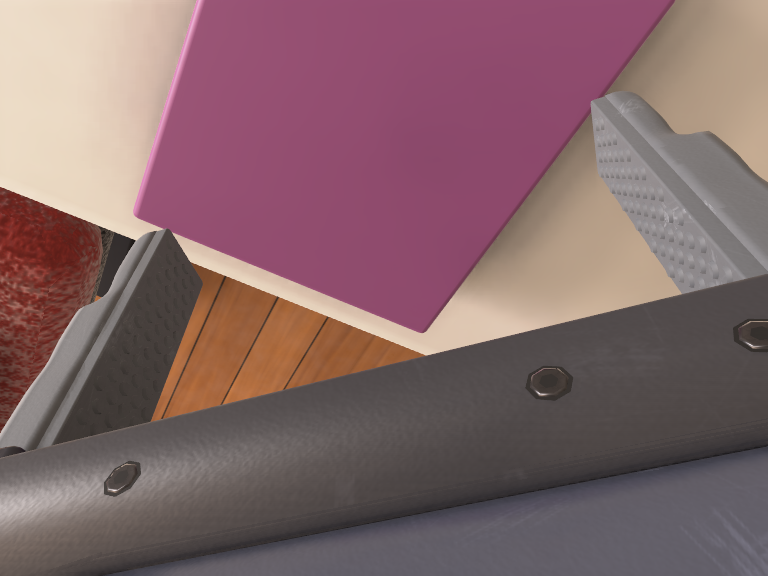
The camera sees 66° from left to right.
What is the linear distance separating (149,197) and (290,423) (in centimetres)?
17.7

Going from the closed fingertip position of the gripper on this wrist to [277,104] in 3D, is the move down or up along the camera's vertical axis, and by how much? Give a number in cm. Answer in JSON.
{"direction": "up", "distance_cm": 3.9}

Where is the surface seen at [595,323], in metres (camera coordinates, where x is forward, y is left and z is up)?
(0.066, -0.024, -0.004)

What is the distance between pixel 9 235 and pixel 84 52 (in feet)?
1.022

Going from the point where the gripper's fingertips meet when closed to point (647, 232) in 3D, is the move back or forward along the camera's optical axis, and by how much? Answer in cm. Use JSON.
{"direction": "back", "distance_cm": 3.4}

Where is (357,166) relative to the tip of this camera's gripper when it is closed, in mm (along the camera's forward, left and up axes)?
(57, 8, 21)

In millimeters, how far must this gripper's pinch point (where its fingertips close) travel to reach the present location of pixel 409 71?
61

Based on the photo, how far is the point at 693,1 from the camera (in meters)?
0.218

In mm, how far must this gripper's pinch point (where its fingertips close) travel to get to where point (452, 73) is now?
64

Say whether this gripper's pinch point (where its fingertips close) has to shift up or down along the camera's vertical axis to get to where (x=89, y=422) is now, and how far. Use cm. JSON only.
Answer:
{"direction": "down", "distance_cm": 4.8}

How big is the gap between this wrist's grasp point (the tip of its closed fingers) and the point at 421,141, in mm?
60

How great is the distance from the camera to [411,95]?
196 mm

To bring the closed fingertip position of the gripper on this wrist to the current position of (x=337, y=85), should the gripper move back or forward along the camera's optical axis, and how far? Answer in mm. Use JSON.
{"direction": "forward", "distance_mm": 40}

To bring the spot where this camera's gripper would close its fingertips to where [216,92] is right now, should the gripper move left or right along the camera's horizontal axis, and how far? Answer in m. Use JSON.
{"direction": "left", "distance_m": 0.054}

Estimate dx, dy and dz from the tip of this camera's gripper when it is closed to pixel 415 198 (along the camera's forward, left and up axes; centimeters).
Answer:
(6.5, -1.3, 1.0)

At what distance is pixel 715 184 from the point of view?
0.099m

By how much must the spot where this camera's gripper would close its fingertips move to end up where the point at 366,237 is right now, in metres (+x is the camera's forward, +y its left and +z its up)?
(0.075, 0.005, -0.003)

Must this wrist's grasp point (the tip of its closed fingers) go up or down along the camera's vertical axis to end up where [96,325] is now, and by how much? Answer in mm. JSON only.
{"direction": "down", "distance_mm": 31}

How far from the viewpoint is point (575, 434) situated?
0.056m

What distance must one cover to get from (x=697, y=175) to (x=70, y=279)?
1.707 feet
